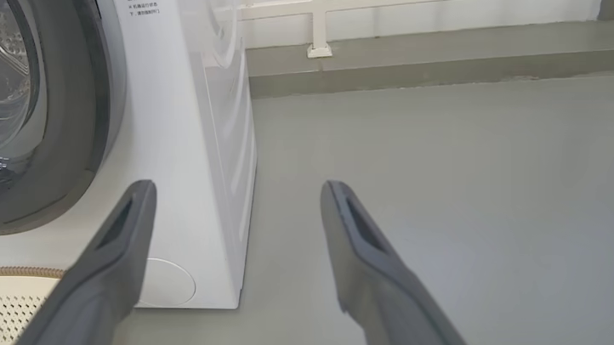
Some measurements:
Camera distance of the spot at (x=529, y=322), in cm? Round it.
62
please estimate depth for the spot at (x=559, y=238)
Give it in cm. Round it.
74
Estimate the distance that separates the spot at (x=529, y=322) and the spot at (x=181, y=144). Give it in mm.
505
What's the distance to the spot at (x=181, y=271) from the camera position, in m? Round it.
0.55
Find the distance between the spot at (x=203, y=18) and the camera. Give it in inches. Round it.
17
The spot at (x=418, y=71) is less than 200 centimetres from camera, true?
yes
